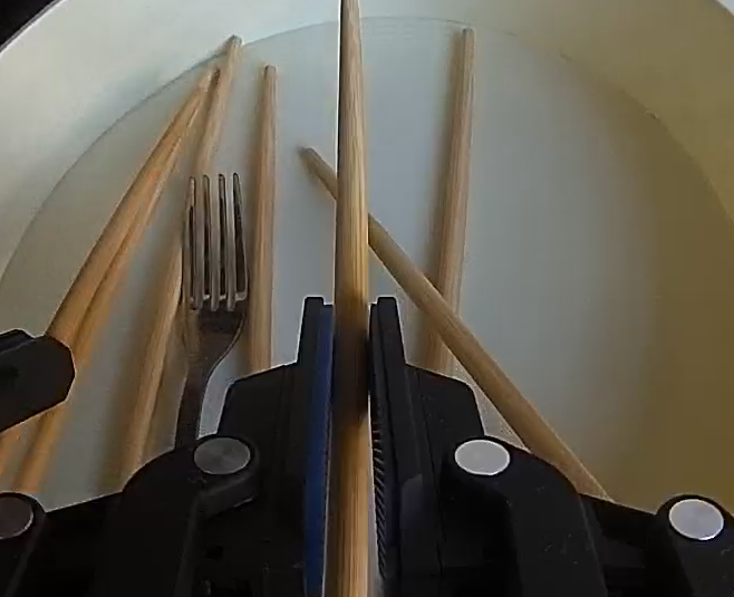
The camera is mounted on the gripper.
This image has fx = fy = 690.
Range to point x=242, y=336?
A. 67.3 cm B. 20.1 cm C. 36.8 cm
B
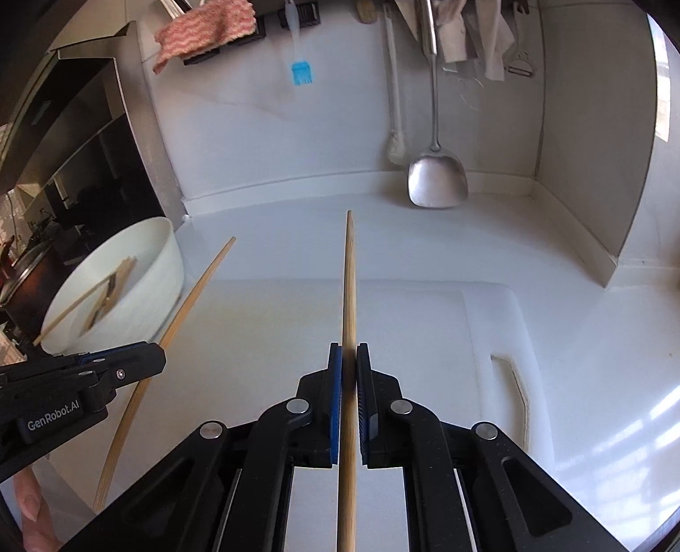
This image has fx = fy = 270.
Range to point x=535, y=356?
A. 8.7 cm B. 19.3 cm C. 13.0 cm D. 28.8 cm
B
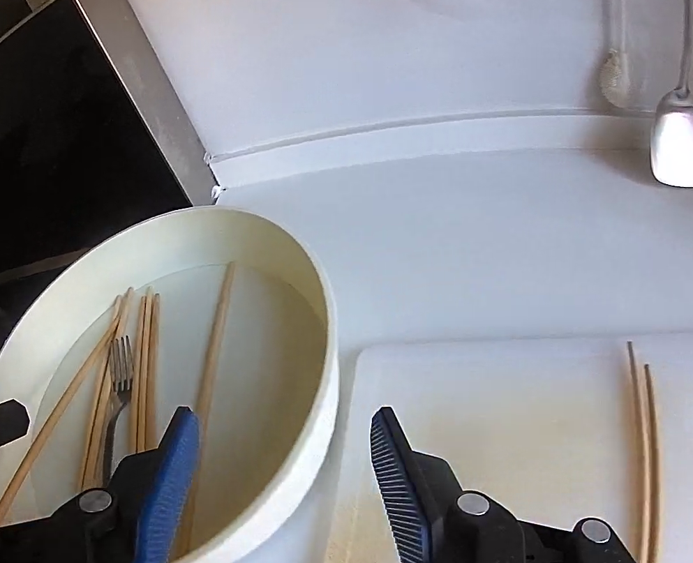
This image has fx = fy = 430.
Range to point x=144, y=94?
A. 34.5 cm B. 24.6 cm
A
